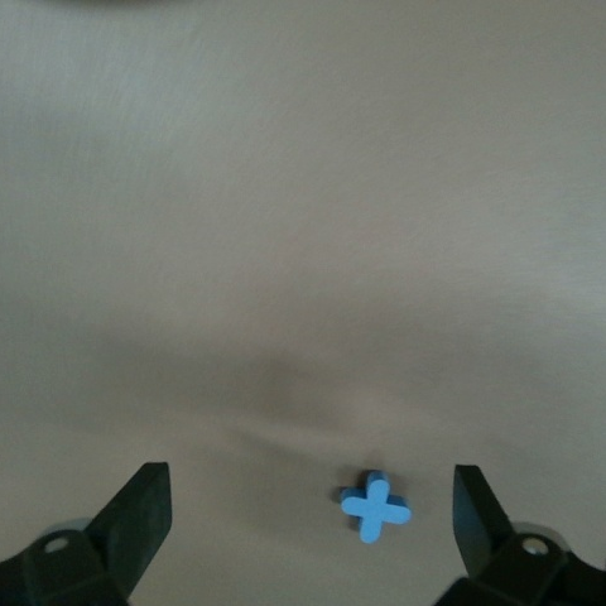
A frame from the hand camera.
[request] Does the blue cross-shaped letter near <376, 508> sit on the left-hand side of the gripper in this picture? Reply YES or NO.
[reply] NO
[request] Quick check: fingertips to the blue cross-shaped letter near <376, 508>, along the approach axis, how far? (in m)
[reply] It's 0.042 m.
